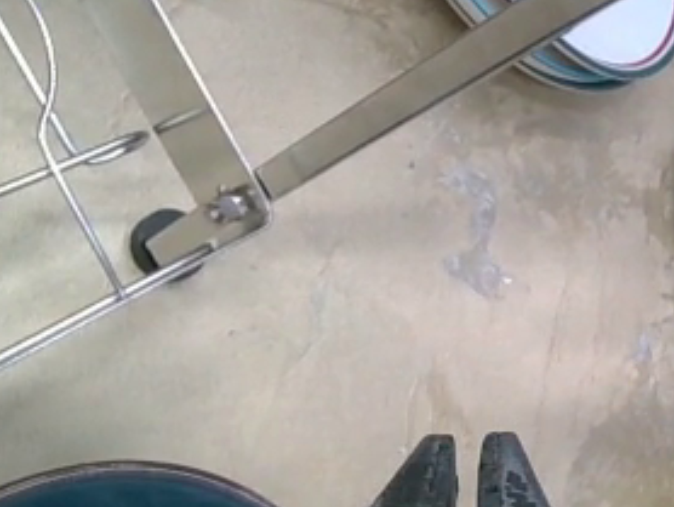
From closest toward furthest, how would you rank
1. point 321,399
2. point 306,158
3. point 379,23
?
point 306,158 < point 321,399 < point 379,23

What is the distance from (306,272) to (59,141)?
0.304ft

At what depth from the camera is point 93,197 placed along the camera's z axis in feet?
1.03

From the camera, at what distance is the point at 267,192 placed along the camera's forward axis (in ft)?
0.85

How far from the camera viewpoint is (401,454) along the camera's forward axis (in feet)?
1.17

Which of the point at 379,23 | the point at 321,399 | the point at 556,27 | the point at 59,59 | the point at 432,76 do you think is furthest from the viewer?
the point at 379,23

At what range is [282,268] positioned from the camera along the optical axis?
34.8 centimetres

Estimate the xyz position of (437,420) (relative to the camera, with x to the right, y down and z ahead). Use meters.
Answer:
(0.040, 0.066, 0.369)

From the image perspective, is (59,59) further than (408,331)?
No

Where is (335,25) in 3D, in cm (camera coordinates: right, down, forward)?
(0.1, -9.1, 38.9)

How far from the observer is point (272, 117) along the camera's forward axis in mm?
361

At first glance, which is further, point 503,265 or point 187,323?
point 503,265

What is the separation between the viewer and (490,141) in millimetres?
424

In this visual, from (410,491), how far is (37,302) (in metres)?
0.21

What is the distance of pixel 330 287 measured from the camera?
1.171 ft

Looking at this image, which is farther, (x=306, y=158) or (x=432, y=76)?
(x=306, y=158)

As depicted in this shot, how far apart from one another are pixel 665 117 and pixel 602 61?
0.373ft

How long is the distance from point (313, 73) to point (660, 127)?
0.23 m

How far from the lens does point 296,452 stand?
1.090 feet

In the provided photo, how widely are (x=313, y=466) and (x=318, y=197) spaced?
0.10 meters

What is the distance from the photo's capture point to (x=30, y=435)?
11.31 inches

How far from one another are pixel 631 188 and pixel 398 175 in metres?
0.15

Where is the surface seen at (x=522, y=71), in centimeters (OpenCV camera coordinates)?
(8.2, -8.1, 41.6)
